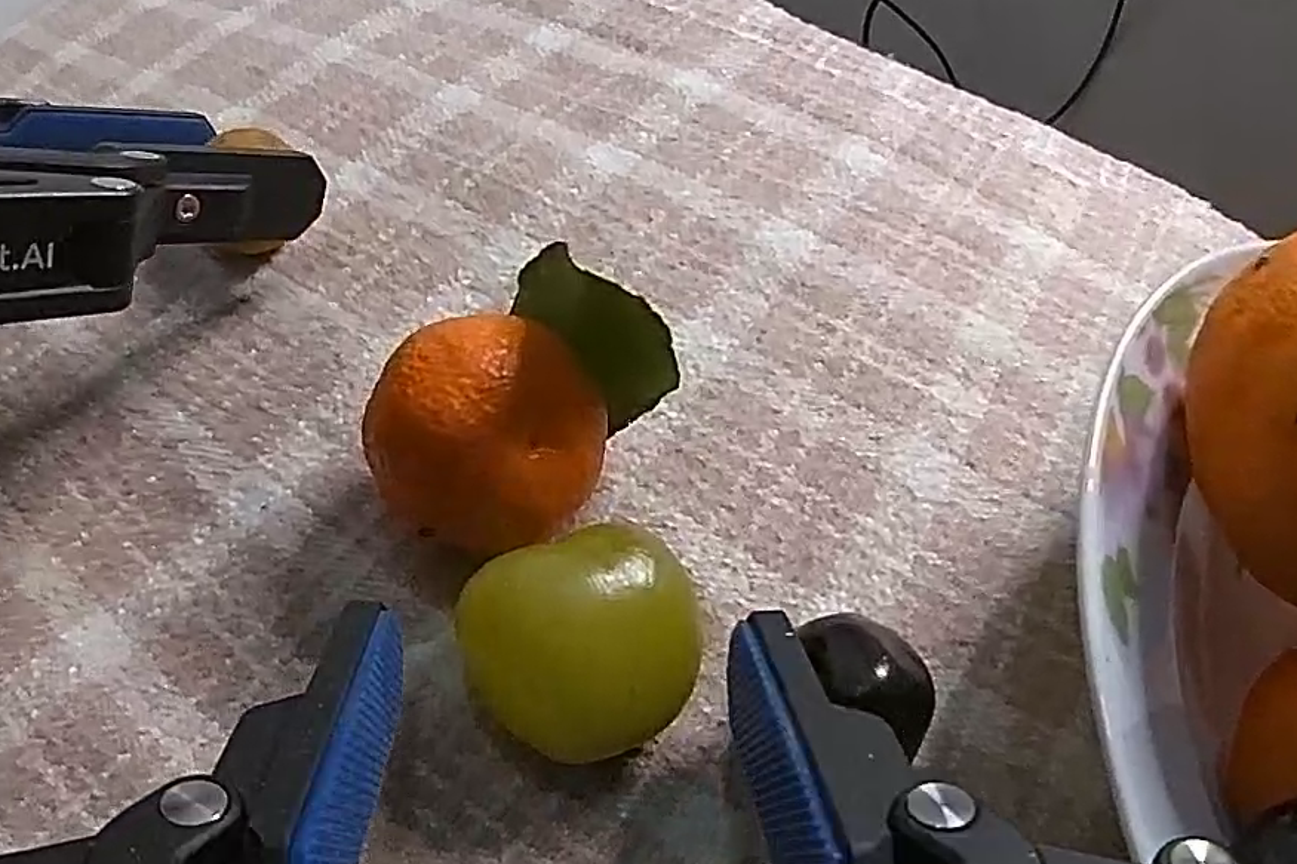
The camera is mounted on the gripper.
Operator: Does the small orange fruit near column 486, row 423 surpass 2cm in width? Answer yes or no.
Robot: Yes
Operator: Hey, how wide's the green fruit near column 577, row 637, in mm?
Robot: 32mm
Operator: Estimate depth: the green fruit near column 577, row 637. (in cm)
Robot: 11.3cm
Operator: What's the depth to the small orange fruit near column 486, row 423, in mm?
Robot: 128mm
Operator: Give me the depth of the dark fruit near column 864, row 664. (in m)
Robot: 0.113m
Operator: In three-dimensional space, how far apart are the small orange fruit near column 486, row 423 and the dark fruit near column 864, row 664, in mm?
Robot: 62mm
